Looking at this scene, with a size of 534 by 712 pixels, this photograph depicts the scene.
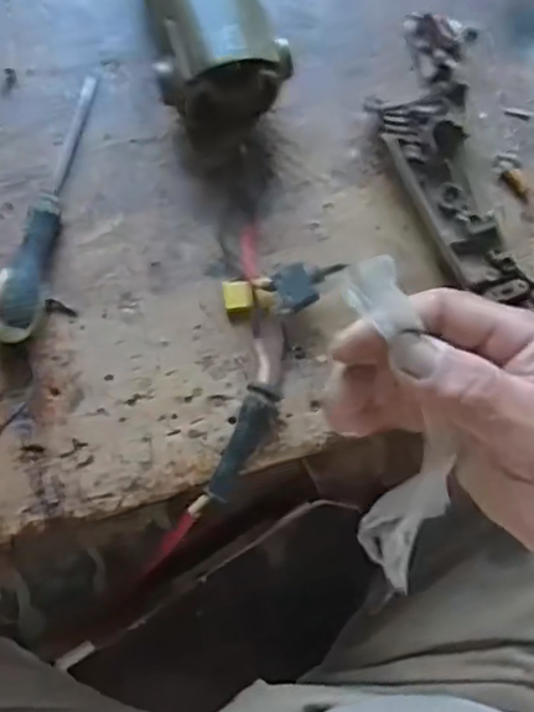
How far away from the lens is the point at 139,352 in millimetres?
409

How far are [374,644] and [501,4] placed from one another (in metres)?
0.460

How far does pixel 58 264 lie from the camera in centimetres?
41.7

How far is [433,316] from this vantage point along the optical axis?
0.926 ft

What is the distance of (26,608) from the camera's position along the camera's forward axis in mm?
1031

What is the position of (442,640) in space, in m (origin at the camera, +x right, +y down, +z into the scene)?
(0.119, 0.193, 0.505)

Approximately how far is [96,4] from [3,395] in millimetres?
272

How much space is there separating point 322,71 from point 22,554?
832mm

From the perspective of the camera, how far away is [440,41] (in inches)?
18.03

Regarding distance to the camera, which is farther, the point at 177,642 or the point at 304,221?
the point at 177,642

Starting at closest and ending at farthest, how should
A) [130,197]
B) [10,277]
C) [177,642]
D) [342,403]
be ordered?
1. [342,403]
2. [10,277]
3. [130,197]
4. [177,642]

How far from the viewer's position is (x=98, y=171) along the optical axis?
434 millimetres

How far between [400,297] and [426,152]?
196 mm

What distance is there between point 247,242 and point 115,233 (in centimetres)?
8.0

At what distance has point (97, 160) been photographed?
17.30 inches

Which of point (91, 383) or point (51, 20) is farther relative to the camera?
point (51, 20)

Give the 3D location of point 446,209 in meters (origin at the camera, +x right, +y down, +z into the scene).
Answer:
(0.108, -0.089, 0.432)

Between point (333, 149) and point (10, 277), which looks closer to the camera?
point (10, 277)

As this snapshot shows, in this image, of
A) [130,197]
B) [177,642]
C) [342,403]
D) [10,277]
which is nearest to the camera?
[342,403]

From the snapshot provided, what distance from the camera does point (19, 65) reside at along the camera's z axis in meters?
0.452

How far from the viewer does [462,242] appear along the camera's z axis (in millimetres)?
428

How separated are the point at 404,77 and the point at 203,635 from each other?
46.4cm

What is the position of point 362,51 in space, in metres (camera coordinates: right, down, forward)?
(0.064, -0.206, 0.475)
